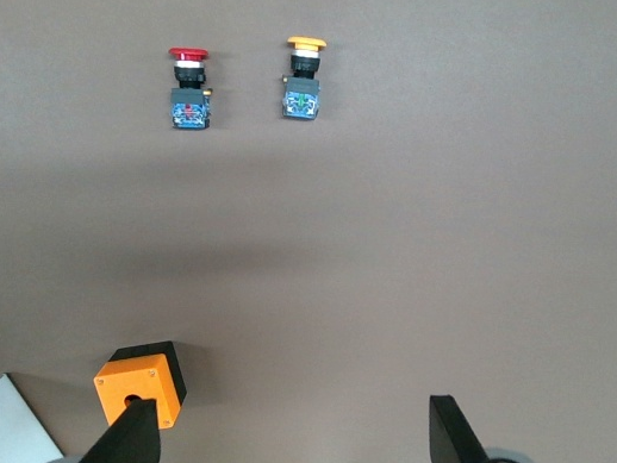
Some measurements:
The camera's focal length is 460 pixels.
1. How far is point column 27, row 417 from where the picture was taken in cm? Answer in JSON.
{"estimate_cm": 57}
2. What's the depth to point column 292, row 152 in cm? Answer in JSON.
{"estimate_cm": 51}
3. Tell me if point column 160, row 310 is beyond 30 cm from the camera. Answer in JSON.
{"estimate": true}
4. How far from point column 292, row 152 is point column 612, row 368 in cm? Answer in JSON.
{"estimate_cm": 49}
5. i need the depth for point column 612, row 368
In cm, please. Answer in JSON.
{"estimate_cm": 57}
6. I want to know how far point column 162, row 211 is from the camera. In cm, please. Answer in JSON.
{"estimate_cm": 52}
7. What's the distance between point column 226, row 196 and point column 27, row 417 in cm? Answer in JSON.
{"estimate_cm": 37}
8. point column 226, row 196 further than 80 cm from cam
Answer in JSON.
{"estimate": false}
